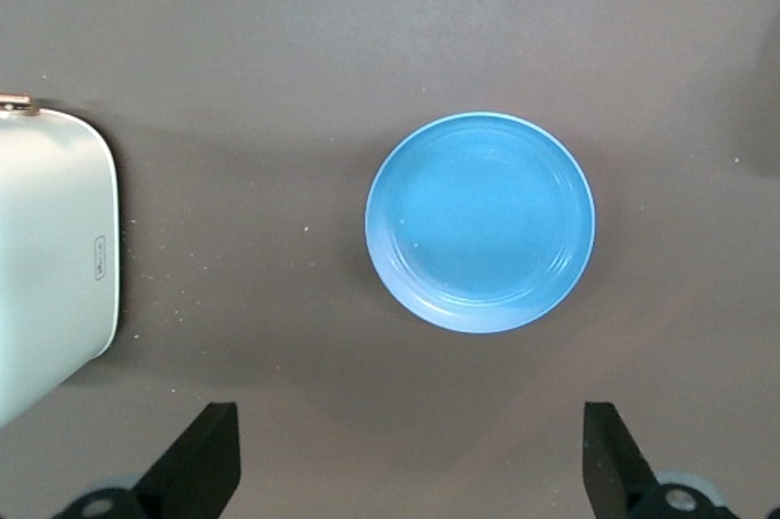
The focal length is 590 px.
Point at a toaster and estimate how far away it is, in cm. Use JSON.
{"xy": [41, 205], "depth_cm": 41.3}
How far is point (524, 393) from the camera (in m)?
0.567
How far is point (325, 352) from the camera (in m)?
0.556
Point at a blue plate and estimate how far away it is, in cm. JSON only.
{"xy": [480, 216], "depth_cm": 52.2}
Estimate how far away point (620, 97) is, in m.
0.507
